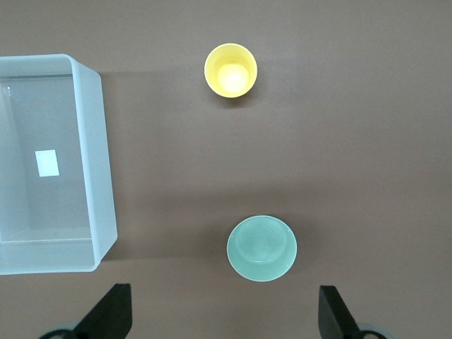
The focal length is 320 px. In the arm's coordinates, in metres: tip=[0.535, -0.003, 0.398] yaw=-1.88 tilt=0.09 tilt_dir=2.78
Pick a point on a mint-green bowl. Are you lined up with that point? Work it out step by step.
Mint-green bowl: at (262, 249)
Where the gripper would land: (242, 163)
Error right in the picture: about 0.033 m
Error up in the picture: about -0.163 m
Picture right, in the arm's axes = (cos(yaw), sin(yaw)) = (cos(-1.88), sin(-1.88)) = (-0.304, -0.953)
Picture up, in the arm's axes = (-sin(yaw), cos(yaw)) = (0.953, -0.304)
Move = error right * picture right + error up * picture up = 0.033 * (-0.304, -0.953) + (-0.163) * (0.953, -0.304) = (-0.165, 0.018) m
Target = tip + move = (0.535, -0.003) + (-0.165, 0.018) = (0.370, 0.015) m
Distance to move = sqrt((-0.165)^2 + 0.018^2) = 0.166 m
Lined up (within 0.02 m)? 0.166 >= 0.02, so no
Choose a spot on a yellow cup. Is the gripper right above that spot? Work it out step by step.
Yellow cup: at (230, 66)
Where the gripper would land: (242, 163)
Error right in the picture: about -0.016 m
Error up in the picture: about 0.167 m
Picture right, in the arm's axes = (cos(yaw), sin(yaw)) = (cos(-1.88), sin(-1.88)) = (-0.304, -0.953)
Picture up, in the arm's axes = (-sin(yaw), cos(yaw)) = (0.953, -0.304)
Move = error right * picture right + error up * picture up = -0.016 * (-0.304, -0.953) + 0.167 * (0.953, -0.304) = (0.164, -0.036) m
Target = tip + move = (0.535, -0.003) + (0.164, -0.036) = (0.699, -0.039) m
Distance to move = sqrt(0.164^2 + (-0.036)^2) = 0.168 m
Lined up (within 0.02 m)? 0.168 >= 0.02, so no
